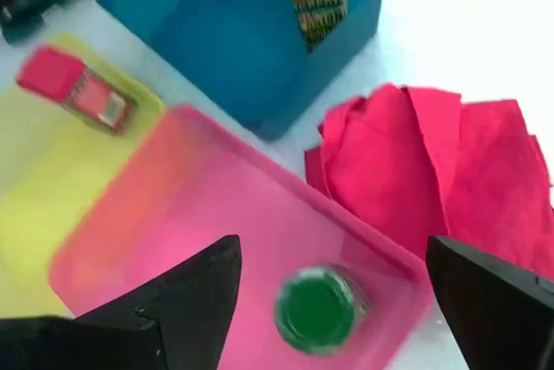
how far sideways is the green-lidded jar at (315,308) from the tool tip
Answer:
0.4 cm to the left or so.
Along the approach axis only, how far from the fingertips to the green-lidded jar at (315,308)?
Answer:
5.0 cm more.
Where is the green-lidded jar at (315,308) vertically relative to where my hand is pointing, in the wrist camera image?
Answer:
Looks like 6.5 cm down.
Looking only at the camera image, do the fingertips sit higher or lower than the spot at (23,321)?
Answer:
The fingertips are higher in the camera image.
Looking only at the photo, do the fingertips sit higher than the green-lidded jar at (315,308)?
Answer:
Yes.
